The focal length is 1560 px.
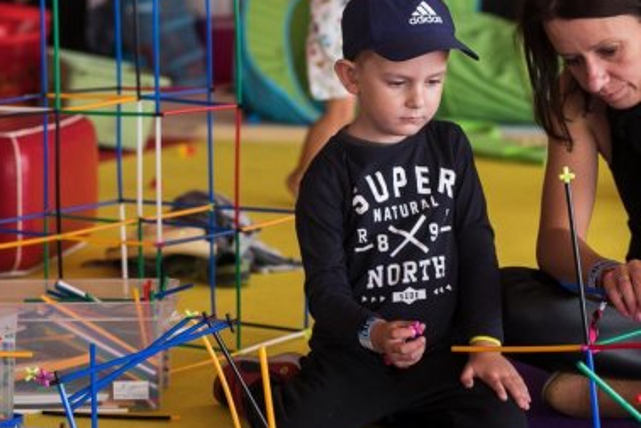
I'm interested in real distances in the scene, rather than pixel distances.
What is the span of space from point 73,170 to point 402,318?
1.47 m

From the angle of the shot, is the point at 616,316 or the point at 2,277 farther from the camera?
the point at 2,277

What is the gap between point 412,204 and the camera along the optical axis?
228 cm

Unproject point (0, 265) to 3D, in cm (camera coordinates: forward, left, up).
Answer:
(338, 69, -11)

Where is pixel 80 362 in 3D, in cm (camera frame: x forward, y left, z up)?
(244, 37, -23)

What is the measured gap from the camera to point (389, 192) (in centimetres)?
227

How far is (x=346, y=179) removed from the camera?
7.42 ft

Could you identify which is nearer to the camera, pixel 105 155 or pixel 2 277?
pixel 2 277

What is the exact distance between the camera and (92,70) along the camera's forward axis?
5.70 m

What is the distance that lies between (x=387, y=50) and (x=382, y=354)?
419mm

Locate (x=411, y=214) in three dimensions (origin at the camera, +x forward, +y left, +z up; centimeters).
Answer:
(228, -13, 0)

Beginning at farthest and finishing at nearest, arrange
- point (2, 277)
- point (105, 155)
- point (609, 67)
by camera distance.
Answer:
point (105, 155), point (2, 277), point (609, 67)

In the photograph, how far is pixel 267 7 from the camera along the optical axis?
6.00 m

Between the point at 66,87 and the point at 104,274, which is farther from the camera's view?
the point at 66,87

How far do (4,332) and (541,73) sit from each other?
884 millimetres

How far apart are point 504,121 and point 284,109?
0.84 meters

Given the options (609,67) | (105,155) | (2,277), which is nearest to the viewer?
(609,67)

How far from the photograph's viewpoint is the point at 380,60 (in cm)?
219

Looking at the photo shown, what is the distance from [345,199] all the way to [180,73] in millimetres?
4544

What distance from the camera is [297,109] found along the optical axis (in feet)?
19.4

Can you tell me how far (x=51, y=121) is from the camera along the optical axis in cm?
357

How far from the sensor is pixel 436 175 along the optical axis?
230cm

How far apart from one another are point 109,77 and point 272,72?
0.62 metres
